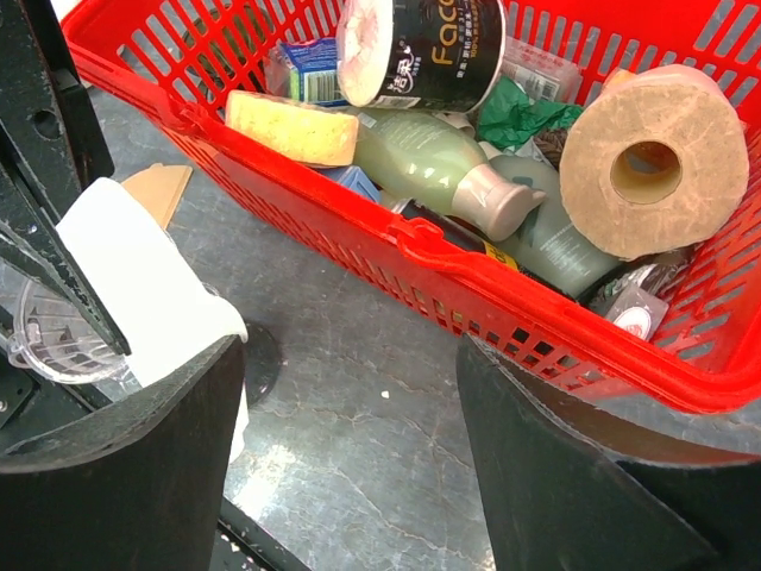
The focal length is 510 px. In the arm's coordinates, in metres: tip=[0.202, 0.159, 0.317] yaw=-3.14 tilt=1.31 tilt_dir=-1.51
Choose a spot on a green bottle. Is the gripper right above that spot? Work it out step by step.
Green bottle: at (419, 157)
Spot straight below the gripper: (421, 454)
Gap right in the picture ~ 0.017 m
Gap up in the picture ~ 0.219 m
Picture right, in the arm's axes = (cos(yaw), sin(yaw)) = (cos(-3.14), sin(-3.14)) = (-1.000, -0.002)
Picture up, in the arm's axes = (-sin(yaw), cos(yaw)) = (0.002, -1.000)
Move = gap right * picture right + gap up * picture up = 0.017 * (-1.000, -0.002) + 0.219 * (0.002, -1.000) = (-0.017, -0.219) m
Goal = tip + move = (0.202, 0.159) + (-0.017, -0.219) = (0.185, -0.060) m
Distance to move = sqrt((-0.017)**2 + (-0.219)**2) = 0.220 m
Lined up (within 0.02 m)? 0.220 >= 0.02, so no
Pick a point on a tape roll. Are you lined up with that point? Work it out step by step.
Tape roll: at (653, 159)
Spot straight below the gripper: (421, 454)
Gap right in the picture ~ 0.173 m
Gap up in the picture ~ 0.170 m
Picture right, in the arm's axes = (cos(yaw), sin(yaw)) = (cos(-3.14), sin(-3.14)) = (-1.000, -0.002)
Picture up, in the arm's axes = (-sin(yaw), cos(yaw)) = (0.002, -1.000)
Move = gap right * picture right + gap up * picture up = 0.173 * (-1.000, -0.002) + 0.170 * (0.002, -1.000) = (-0.173, -0.170) m
Goal = tip + move = (0.202, 0.159) + (-0.173, -0.170) = (0.029, -0.011) m
Distance to move = sqrt((-0.173)**2 + (-0.170)**2) = 0.243 m
Lined up (within 0.02 m)? 0.243 >= 0.02, so no
